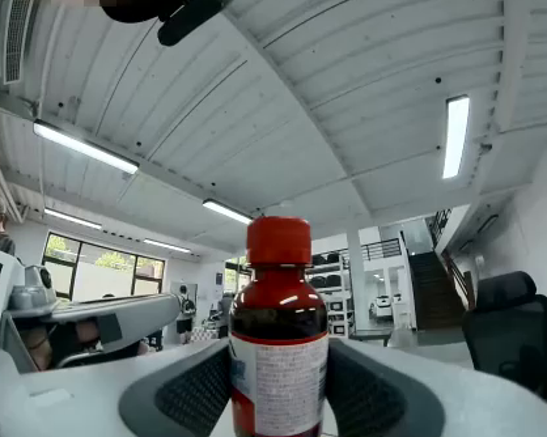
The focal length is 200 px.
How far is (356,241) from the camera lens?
361.3 centimetres

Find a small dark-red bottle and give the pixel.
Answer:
[280, 346]

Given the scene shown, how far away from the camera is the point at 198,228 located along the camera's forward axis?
4.28 metres

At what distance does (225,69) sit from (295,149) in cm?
114.2

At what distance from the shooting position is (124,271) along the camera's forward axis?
4.71m

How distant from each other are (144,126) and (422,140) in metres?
3.09

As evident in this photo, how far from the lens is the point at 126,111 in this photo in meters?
1.65

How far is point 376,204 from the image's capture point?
3.40 metres

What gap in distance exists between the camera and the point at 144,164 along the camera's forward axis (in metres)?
2.28

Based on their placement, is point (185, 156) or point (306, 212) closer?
point (185, 156)

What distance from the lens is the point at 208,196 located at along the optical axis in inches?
115.91

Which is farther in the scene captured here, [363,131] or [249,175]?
[249,175]

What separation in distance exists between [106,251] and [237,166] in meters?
4.74

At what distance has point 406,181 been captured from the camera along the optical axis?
106.24 inches

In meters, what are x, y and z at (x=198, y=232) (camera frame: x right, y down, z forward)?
(-1.760, 0.299, 4.492)

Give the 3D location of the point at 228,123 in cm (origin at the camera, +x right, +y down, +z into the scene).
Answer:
(-45.8, -97.1, 194.0)

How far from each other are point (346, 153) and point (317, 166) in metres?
0.41

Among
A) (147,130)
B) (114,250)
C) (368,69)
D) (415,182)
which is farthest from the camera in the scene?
(114,250)
